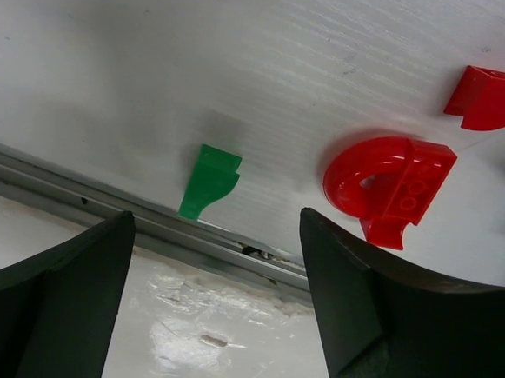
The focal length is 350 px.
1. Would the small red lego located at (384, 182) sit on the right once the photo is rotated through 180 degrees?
no
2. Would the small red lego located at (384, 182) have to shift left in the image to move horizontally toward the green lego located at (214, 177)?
yes
